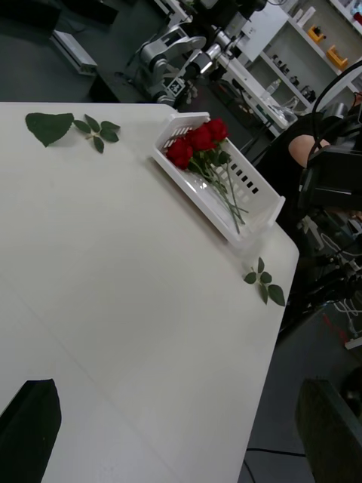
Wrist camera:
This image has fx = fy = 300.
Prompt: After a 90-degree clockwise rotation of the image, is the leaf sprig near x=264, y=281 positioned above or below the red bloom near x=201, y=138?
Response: below

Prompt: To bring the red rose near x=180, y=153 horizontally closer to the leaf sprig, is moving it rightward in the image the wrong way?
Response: no

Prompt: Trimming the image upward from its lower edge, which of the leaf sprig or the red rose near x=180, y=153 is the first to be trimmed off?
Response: the leaf sprig

